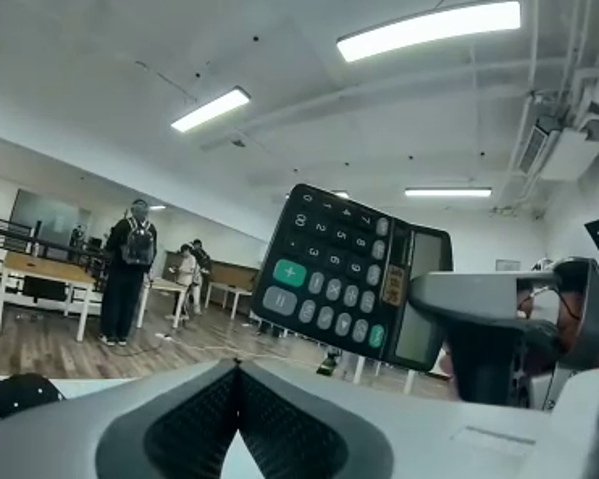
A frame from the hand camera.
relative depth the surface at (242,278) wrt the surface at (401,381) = 2.6 m.
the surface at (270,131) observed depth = 3.5 m.
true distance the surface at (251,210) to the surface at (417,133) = 3.6 m.
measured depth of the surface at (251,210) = 5.4 m.
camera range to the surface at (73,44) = 1.7 m.
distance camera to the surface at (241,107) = 3.2 m.
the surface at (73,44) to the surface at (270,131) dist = 3.0 m.
